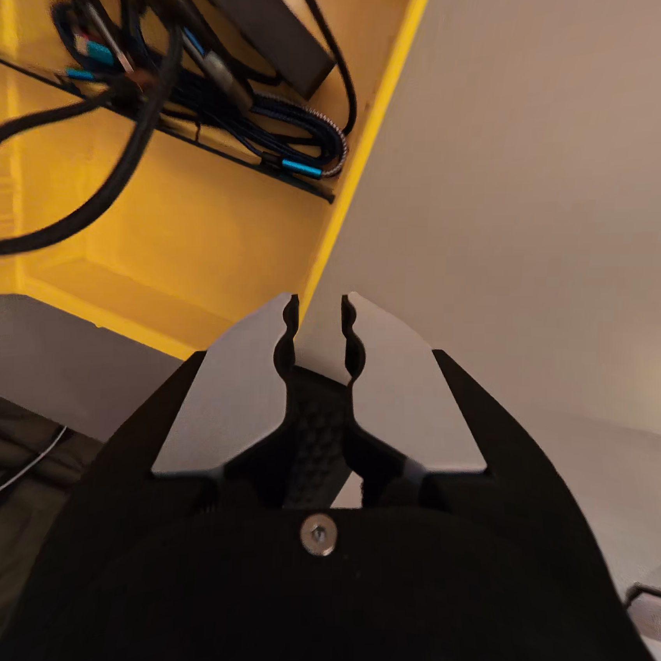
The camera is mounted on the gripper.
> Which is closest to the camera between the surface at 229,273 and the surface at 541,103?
The surface at 541,103, by the look of it.
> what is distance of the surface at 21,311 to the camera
I'd say 297mm.
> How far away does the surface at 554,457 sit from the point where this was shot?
The camera is 285mm from the surface at 554,457.
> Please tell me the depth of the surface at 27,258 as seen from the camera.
Depth: 216mm.
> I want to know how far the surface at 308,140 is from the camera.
It's roughly 199mm from the lens.
